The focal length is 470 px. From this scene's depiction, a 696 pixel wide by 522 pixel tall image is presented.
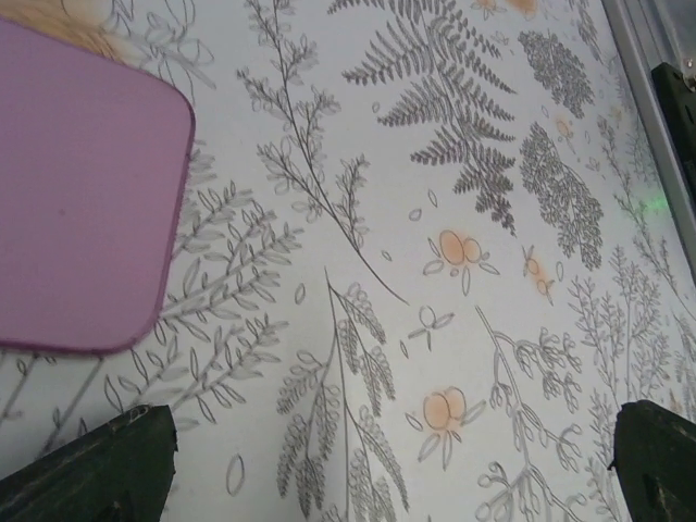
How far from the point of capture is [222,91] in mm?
140

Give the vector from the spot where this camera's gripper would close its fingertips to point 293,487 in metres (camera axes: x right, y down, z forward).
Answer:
(-0.022, 0.020, 0.018)

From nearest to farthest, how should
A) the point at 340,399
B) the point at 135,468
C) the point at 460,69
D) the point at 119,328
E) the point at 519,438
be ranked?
the point at 135,468
the point at 119,328
the point at 340,399
the point at 519,438
the point at 460,69

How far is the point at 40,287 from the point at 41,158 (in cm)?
3.0

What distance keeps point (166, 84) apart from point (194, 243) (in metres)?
0.04

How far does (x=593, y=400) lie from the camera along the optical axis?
7.05 inches

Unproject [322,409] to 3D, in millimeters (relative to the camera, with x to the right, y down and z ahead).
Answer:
(-6, 38, 123)

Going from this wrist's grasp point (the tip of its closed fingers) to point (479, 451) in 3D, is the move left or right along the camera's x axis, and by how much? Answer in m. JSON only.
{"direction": "right", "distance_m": 0.032}

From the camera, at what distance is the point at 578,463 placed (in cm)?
16.4

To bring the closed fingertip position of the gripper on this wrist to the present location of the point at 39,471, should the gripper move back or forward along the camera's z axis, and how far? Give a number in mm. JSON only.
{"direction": "back", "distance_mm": 26}

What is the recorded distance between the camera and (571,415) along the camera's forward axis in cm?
17.0

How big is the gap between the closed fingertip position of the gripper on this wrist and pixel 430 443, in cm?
4.7

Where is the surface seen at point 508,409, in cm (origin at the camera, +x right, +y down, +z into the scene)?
(5.4, 5.0, 15.5)

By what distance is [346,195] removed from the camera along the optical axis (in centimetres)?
15.1

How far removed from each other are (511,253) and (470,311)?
0.04 meters

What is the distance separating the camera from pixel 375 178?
0.16 meters

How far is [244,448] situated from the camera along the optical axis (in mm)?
111

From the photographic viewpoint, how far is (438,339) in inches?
5.91

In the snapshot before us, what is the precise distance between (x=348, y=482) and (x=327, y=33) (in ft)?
0.49

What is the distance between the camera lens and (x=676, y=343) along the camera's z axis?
0.23 metres

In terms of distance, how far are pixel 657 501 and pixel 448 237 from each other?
0.345 feet

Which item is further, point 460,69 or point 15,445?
point 460,69

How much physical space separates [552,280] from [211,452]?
5.82 inches

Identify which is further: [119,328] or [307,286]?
[307,286]

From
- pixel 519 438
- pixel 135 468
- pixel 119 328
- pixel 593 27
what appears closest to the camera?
pixel 135 468

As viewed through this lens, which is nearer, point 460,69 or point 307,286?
point 307,286

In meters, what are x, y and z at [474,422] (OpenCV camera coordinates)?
(0.040, 0.051, 0.146)
